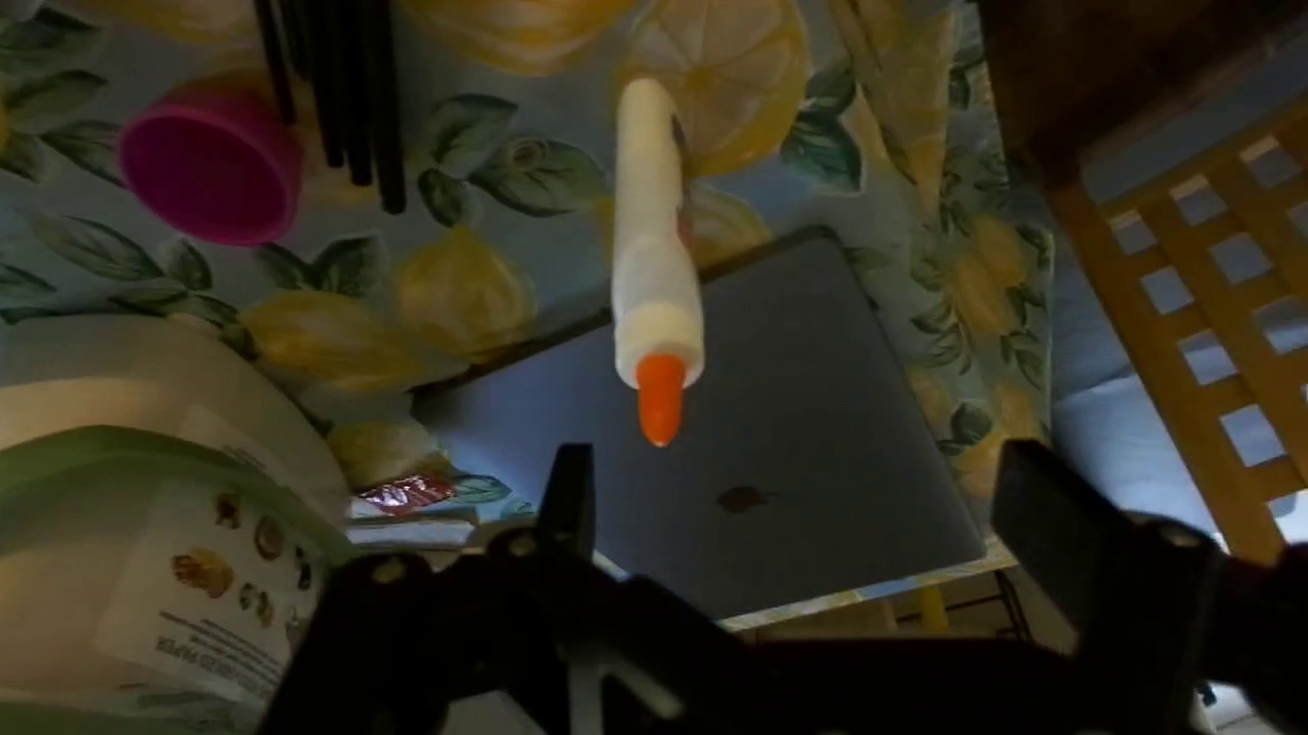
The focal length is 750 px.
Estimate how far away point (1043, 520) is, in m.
0.141
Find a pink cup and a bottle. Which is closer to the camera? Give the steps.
Pink cup: pixel (211, 156), depth ≈ 28.0 cm
Bottle: pixel (656, 279), depth ≈ 22.6 cm
Depths: 22.6 < 28.0
Closer to the camera: bottle
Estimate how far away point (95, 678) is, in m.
0.270
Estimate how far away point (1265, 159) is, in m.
0.604
